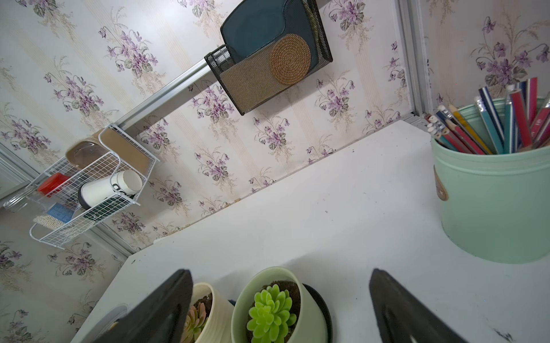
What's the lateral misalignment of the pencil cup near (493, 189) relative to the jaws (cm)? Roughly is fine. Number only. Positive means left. -22
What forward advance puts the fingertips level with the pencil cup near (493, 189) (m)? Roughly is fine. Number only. 0.10
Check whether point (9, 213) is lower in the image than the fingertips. no
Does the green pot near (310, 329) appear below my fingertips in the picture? yes
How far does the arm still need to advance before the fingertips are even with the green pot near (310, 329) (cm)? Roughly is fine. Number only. 6
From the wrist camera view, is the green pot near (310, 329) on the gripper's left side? no
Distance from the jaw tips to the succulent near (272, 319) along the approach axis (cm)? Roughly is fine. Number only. 7
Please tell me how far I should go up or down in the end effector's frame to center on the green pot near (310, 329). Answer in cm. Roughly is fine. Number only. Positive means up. -16
